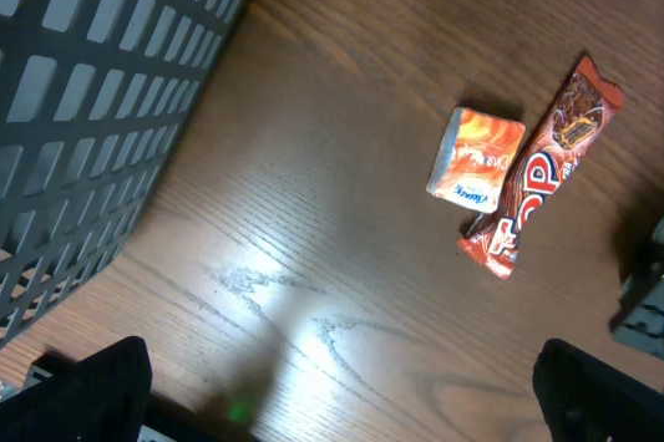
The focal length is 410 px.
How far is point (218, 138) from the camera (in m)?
0.356
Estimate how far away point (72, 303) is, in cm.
40.2
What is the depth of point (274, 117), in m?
0.348
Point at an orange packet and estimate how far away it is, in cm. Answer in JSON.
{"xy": [481, 138], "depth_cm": 30.9}
